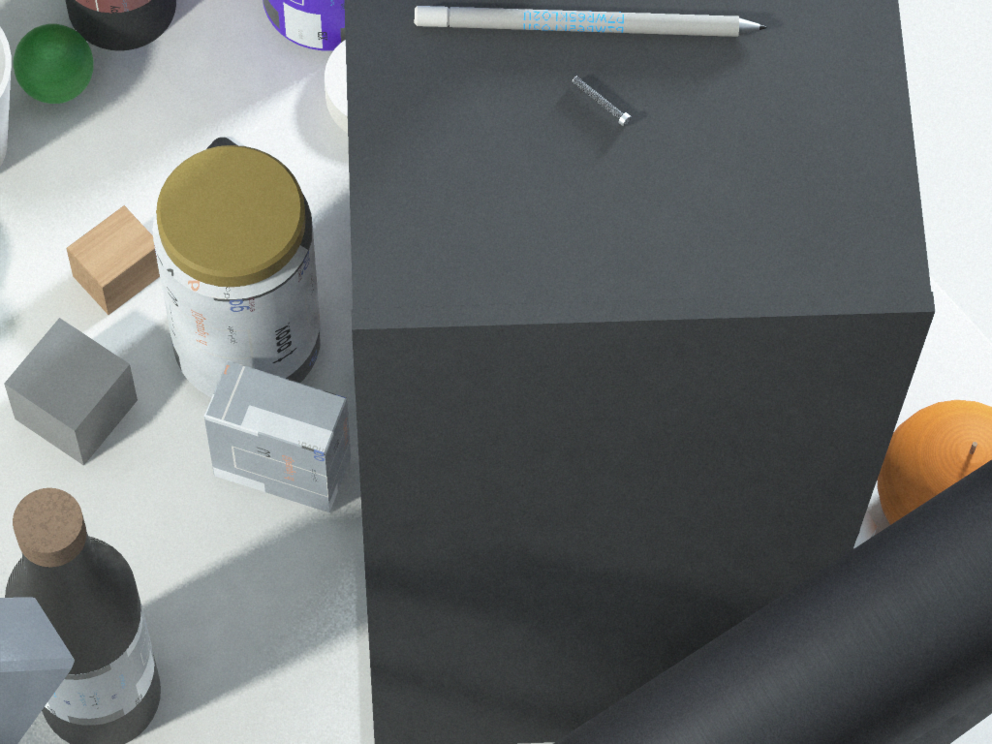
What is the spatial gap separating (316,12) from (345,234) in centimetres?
12.0

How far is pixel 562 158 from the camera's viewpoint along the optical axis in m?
1.106

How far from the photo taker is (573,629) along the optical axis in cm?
137.0

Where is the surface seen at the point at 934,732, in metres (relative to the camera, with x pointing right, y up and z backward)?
(0.162, -0.133, -1.136)

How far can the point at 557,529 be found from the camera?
4.129 feet

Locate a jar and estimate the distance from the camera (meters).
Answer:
(237, 266), 1.458 meters

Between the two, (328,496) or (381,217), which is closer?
(381,217)

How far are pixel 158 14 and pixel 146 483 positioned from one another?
0.875ft

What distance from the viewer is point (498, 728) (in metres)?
1.496

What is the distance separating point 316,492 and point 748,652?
59.3 centimetres

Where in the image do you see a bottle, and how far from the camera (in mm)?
(86,622), 1375 mm

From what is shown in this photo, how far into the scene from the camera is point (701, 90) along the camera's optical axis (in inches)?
44.06

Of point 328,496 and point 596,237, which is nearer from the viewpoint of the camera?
point 596,237

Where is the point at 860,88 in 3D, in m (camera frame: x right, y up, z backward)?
(0.133, 0.103, -1.121)

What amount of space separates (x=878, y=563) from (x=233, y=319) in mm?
581

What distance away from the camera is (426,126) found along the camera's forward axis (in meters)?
1.111

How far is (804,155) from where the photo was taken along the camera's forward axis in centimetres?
110.9

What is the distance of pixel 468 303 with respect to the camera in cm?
108.2
